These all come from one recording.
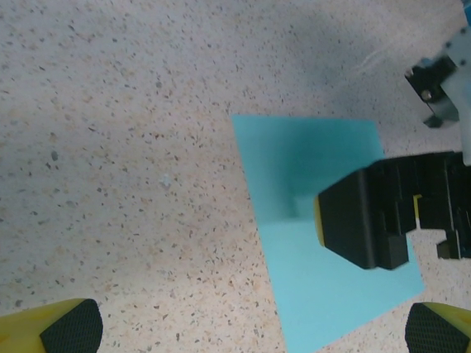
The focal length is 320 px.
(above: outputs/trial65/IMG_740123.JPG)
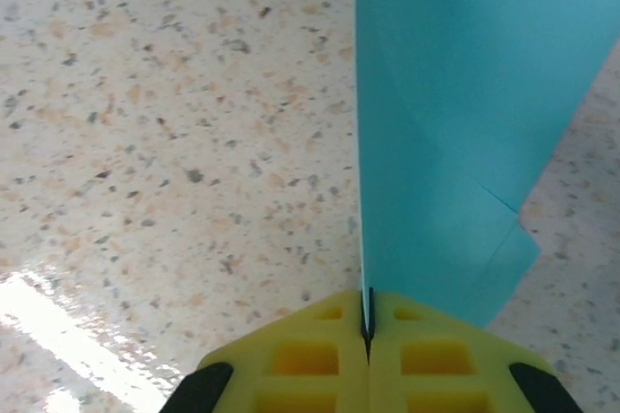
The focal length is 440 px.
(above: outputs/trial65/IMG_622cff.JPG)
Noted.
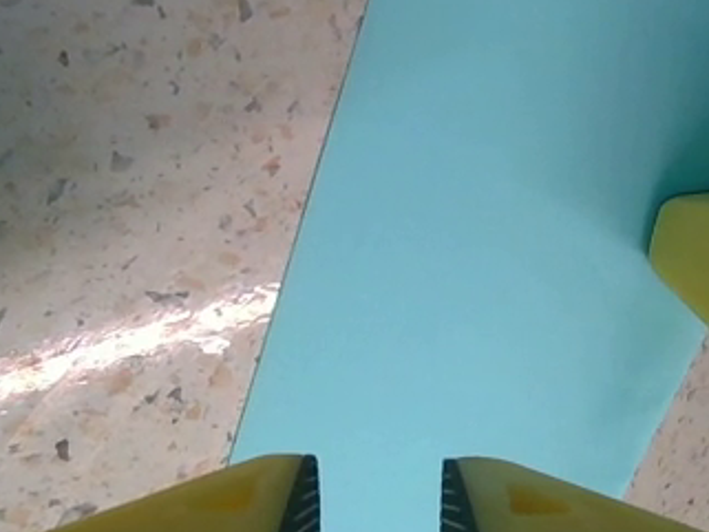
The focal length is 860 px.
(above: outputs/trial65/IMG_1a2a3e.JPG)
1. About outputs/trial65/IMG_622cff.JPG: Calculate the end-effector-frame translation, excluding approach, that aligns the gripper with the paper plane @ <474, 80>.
Correction is 3.0cm right and 3.6cm up.
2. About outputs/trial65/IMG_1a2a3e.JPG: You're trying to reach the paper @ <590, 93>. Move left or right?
The answer is right.
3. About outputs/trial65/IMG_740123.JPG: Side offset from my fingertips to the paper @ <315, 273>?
Looks like 5.0cm right.
